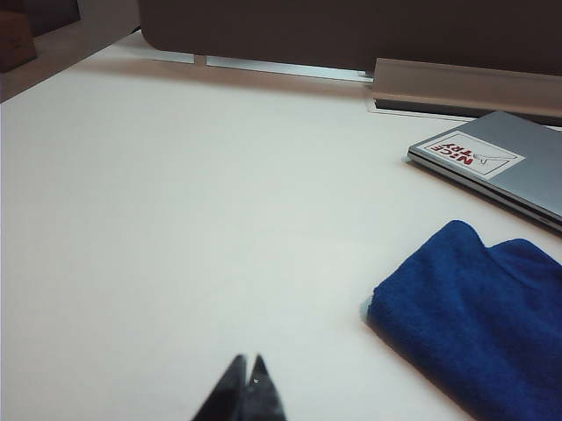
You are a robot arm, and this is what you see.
Measure the sideways offset of the rag at column 487, row 311 from the jaws. Measure in cm. Round it.
Answer: 14 cm right
How much do the fingers need to go left or right to get in line with the white-red sticker at column 473, row 155, in cm? Round it.
Answer: 22 cm right
How far does the hand have to reach forward to get level with the rag at column 487, row 311, in cm? Round it.
Answer: Roughly 14 cm
tcp to the white-red sticker at column 473, row 155 along the approach axis, how far
Measure in cm. Round it.
Answer: Roughly 38 cm
